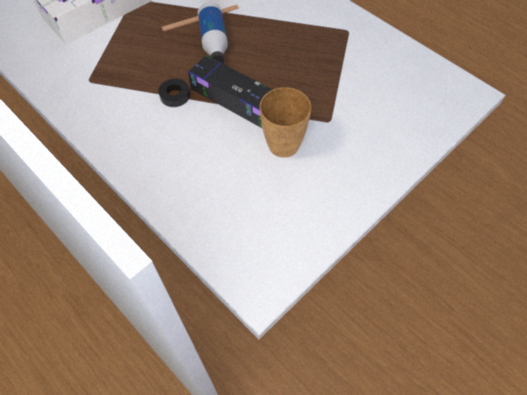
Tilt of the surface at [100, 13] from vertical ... 0 degrees
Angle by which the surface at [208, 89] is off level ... 90 degrees
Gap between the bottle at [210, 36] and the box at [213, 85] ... 10 mm
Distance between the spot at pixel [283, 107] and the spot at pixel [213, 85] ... 161 mm
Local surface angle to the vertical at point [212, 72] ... 90 degrees
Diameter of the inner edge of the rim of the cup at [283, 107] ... 92 mm
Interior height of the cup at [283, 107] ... 117 mm
